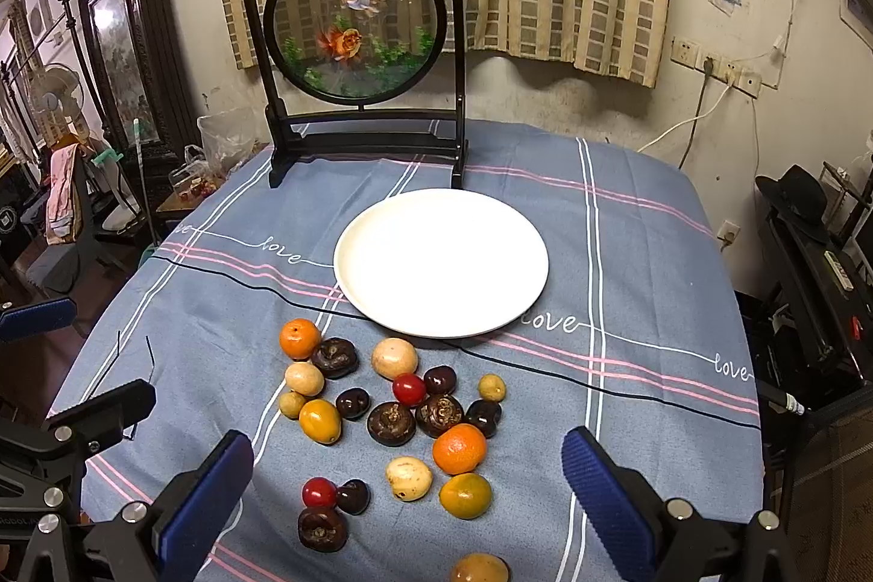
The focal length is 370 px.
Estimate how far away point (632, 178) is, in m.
0.542
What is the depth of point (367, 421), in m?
0.334
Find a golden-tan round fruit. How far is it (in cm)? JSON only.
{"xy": [479, 578], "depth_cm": 23.1}
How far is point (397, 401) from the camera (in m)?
0.363
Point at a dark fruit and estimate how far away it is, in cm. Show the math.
Location: (389, 423)
Opposite edges: (367, 424), (415, 424)
Span in the image = 415 − 367 = 48 px
True span ≈ 4.3 cm
Distance from the camera = focal length × true span / span in the image = 370 × 4.3 / 48 = 33.1 cm
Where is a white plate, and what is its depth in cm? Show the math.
Location: (436, 262)
Opposite edges: (334, 263), (548, 263)
Span in the image = 548 − 334 = 214 px
True span ≈ 25.8 cm
Distance from the camera = focal length × true span / span in the image = 370 × 25.8 / 214 = 44.6 cm
